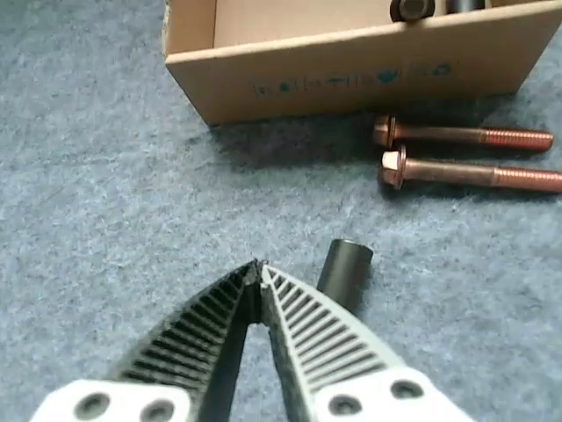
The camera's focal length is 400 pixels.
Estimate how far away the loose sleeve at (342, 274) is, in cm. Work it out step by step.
Actual size ~ 1.7 cm
Endpoints: (323, 267), (365, 282)
Size in the image = sqrt((365 - 323)**2 + (282 - 267)**2) = 45 px
Distance = focal length * actual size / size in the image = 400 * 1.7 / 45 = 15.1 cm
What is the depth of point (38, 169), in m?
0.220
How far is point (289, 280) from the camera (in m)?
0.117
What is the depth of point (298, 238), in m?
0.178
